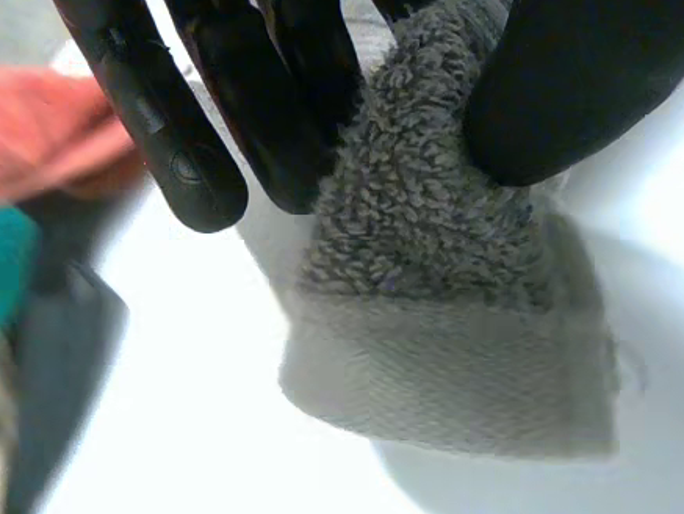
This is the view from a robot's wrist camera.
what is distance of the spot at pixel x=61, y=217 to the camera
0.330 m

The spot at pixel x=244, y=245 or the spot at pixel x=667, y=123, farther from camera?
the spot at pixel x=244, y=245

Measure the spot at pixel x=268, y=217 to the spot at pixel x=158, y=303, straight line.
0.067 m

